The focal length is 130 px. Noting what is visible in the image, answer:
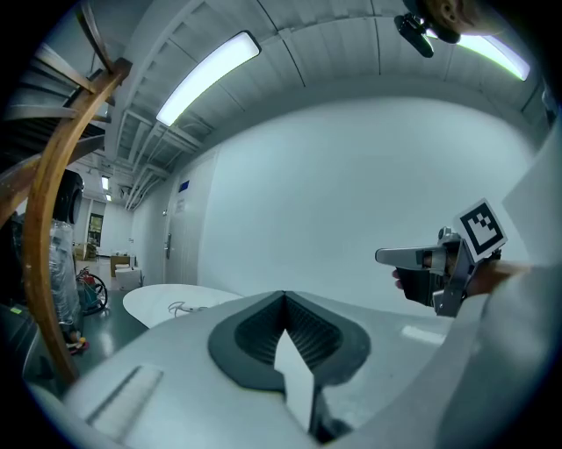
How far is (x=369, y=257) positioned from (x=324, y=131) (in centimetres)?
75.7

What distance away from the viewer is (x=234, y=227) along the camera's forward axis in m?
0.887

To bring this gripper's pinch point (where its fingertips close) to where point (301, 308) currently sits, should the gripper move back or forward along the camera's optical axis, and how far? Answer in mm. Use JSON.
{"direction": "back", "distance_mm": 27}

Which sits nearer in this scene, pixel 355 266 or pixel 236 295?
pixel 355 266

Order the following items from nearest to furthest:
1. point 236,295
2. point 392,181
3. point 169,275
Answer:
point 392,181
point 236,295
point 169,275

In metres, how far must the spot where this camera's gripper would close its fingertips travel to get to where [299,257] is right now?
0.572

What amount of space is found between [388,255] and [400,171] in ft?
2.032

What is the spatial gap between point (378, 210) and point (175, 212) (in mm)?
1999

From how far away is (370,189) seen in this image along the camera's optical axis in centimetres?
56.1

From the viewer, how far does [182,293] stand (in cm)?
64.5

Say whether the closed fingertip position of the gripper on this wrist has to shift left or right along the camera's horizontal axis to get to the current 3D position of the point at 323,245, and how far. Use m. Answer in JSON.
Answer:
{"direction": "right", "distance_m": 0.188}

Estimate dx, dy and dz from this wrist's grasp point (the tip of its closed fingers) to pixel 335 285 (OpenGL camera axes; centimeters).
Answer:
(23.6, -23.1, -45.8)

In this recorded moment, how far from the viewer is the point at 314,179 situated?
691 mm

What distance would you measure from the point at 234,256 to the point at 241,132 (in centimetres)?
109.5

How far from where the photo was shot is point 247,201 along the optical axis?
2.868ft

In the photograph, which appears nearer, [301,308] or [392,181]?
[301,308]

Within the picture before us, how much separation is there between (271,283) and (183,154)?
2.263m

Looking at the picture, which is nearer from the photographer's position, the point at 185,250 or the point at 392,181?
the point at 392,181

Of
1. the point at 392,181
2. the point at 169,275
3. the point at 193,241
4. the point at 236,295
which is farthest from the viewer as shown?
the point at 169,275

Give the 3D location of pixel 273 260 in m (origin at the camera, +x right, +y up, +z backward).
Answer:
(-0.052, -0.196, -0.724)

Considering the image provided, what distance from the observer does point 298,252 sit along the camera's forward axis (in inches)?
26.47

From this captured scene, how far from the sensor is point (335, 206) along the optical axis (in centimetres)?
62.6

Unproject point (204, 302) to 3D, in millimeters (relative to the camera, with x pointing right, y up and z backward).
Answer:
(-422, -420, -592)

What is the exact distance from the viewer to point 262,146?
907 millimetres

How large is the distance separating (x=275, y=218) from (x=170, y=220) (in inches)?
62.40

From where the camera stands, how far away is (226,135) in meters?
1.163

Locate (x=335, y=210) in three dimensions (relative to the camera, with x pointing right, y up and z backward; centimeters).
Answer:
(25.9, 6.9, -62.2)
